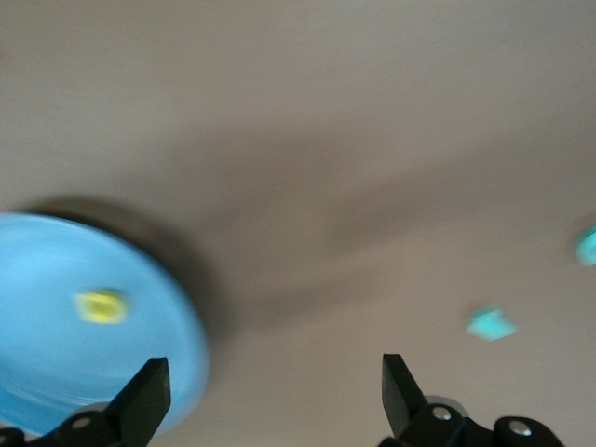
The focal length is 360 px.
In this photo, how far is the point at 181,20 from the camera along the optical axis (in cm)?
19.8

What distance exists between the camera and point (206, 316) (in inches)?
10.74

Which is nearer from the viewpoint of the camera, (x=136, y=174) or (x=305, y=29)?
(x=305, y=29)

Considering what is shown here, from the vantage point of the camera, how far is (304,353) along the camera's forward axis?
0.283m

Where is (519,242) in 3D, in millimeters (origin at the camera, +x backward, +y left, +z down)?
(-242, -148, 10)

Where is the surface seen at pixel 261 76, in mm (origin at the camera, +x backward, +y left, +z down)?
(-208, 23, -87)

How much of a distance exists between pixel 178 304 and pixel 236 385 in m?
0.099

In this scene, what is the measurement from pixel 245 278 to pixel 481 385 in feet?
0.689

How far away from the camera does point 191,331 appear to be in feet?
0.832

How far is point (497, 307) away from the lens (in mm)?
262

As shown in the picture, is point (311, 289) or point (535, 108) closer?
point (535, 108)

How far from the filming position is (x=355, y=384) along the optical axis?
0.965 feet

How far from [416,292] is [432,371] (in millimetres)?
76

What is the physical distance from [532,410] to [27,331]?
0.412m

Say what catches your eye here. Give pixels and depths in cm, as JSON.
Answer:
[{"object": "yellow letter", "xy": [101, 305], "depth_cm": 25.9}, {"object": "blue plate", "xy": [47, 363], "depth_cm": 28.7}]

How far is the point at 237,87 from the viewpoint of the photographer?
210 mm

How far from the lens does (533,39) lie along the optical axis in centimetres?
19.6

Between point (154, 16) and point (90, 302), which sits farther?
point (90, 302)
